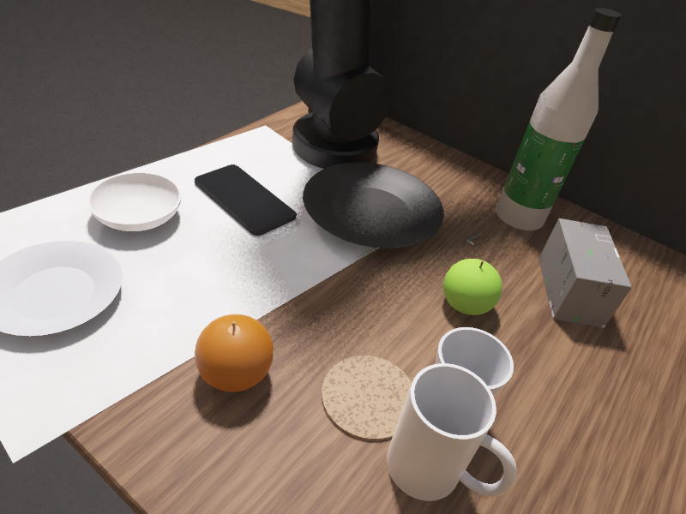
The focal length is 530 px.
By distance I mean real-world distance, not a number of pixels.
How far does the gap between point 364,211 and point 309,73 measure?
9.08 inches

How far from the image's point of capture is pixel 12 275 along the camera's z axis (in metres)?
0.593

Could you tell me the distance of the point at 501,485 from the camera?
431 mm

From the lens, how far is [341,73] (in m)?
0.765

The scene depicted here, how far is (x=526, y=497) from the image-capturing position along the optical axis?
1.596 ft

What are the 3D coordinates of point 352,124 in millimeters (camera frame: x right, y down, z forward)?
(15, -202, 807)

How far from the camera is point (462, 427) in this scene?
481 millimetres

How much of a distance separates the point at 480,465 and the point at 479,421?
8.1cm

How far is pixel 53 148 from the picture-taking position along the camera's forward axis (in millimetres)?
2199

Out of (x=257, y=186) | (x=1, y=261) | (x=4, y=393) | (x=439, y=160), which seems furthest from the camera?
(x=439, y=160)

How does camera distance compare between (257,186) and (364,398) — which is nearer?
(364,398)

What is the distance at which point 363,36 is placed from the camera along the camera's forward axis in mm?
741

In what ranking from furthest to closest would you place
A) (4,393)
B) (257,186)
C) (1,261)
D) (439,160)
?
1. (439,160)
2. (257,186)
3. (1,261)
4. (4,393)

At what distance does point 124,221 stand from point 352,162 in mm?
350

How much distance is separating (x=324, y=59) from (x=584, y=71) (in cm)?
34.4

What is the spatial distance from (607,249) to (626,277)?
48mm

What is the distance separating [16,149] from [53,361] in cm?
201.3

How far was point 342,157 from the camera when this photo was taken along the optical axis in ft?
2.719

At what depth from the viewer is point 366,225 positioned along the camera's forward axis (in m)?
0.747

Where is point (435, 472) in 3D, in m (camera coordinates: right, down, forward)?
(0.076, 0.178, 0.437)

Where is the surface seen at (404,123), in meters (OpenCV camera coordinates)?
(0.115, -0.250, 0.993)

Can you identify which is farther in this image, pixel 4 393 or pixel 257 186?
pixel 257 186

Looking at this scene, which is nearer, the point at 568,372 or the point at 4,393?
the point at 4,393
